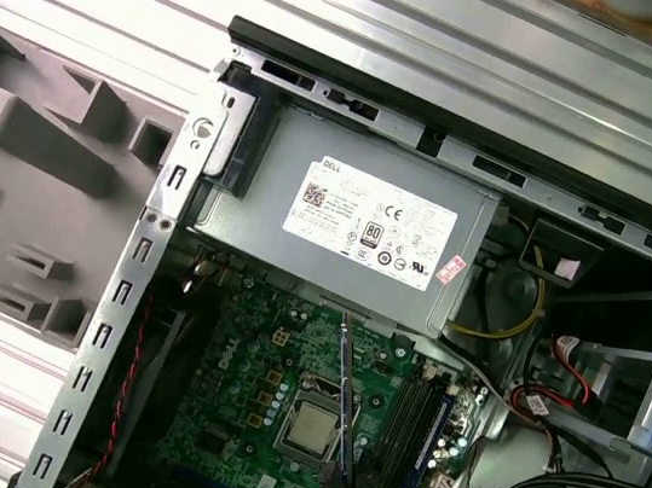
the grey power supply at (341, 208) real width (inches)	3.1
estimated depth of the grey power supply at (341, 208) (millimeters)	238
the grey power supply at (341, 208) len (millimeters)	115
